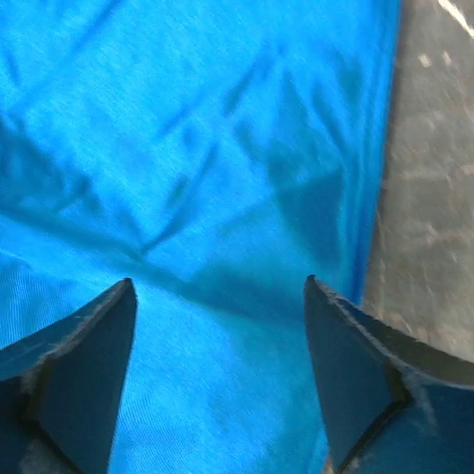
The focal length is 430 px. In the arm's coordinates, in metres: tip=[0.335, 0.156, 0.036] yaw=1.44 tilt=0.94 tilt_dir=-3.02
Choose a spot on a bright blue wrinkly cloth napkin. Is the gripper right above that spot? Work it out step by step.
Bright blue wrinkly cloth napkin: at (60, 144)
Spot straight below the gripper: (242, 282)
Error right in the image ≈ -0.091 m
Error up in the image ≈ 0.064 m
Image right, in the arm's axes = (cos(yaw), sin(yaw)) = (cos(1.44), sin(1.44)) = (0.130, 0.991)
Image up, in the arm's axes = (-sin(yaw), cos(yaw)) = (-0.991, 0.130)
Move = error right × image right + error up × image up = -0.091 × (0.130, 0.991) + 0.064 × (-0.991, 0.130) = (-0.075, -0.082) m
Goal = tip + move = (0.335, 0.156) + (-0.075, -0.082) = (0.260, 0.074) m
Length of the move = √((-0.075)² + (-0.082)²) = 0.111 m
Lined up (within 0.02 m)? 0.111 ≥ 0.02, so no
